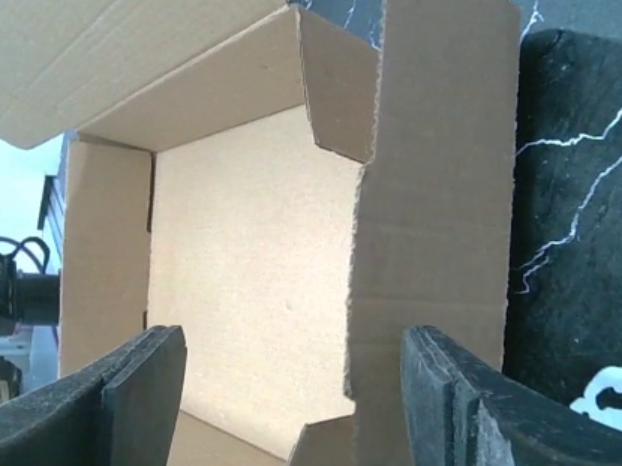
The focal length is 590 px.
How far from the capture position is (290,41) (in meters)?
0.233

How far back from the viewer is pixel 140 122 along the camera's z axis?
1.217 ft

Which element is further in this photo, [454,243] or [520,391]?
[454,243]

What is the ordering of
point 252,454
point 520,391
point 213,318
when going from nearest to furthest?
point 520,391, point 252,454, point 213,318

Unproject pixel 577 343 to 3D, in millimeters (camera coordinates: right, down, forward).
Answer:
(79, 33, 170)

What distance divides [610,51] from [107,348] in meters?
0.358

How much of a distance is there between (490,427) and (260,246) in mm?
239

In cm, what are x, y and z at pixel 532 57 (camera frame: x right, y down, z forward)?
(7.3, -5.7, 19.5)

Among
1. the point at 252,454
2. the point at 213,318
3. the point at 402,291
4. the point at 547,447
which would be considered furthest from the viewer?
the point at 213,318

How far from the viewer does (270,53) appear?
0.807ft

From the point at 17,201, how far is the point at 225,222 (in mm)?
724

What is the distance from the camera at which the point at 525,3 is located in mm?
200

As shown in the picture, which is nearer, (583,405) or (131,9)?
(583,405)

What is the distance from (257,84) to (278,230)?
0.235 ft

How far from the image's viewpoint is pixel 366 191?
14.9cm

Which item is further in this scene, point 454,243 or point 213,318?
point 213,318

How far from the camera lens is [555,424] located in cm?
7.9

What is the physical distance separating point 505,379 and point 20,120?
15.84 inches

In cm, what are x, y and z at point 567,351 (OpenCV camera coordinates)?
(7.7, 3.5, 17.3)

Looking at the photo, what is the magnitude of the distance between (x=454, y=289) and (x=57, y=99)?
0.294m

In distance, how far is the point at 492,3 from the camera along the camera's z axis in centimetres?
17.6

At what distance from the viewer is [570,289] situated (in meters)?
0.174

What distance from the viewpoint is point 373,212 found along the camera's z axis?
0.151 meters
